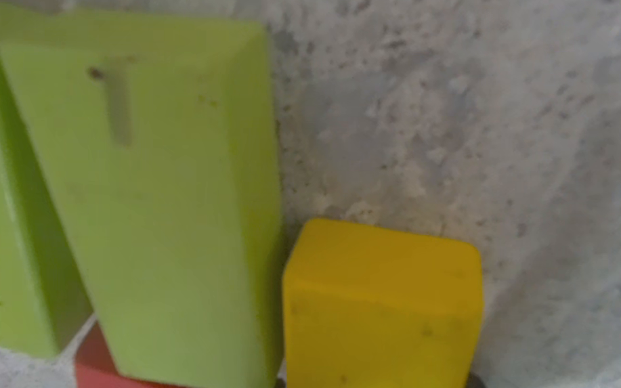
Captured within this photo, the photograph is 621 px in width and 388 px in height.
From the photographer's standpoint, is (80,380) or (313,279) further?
(80,380)

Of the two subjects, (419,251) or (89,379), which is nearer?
(419,251)

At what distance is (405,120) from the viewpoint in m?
0.066

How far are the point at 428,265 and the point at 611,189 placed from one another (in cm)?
3.0

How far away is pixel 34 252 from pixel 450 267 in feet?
0.220

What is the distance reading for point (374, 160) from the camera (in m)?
0.071

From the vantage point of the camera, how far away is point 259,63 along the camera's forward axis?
6.2 centimetres

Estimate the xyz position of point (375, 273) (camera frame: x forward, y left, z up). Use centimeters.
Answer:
(7.2, -1.1, -1.1)

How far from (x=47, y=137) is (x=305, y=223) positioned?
39mm

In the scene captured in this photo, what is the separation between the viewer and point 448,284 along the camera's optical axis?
0.229 ft

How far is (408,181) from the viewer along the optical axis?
72 mm

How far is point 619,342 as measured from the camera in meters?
0.079

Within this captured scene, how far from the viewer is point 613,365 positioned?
0.082 m

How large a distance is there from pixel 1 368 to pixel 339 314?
112mm

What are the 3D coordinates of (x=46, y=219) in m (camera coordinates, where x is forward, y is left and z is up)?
(0.082, 0.042, -0.003)

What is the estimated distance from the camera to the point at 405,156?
69 mm

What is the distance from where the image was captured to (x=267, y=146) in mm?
68

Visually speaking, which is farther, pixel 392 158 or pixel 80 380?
pixel 80 380

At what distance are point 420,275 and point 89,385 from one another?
7.0 centimetres

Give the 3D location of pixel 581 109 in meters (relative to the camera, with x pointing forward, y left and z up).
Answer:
(0.057, -0.037, 0.011)
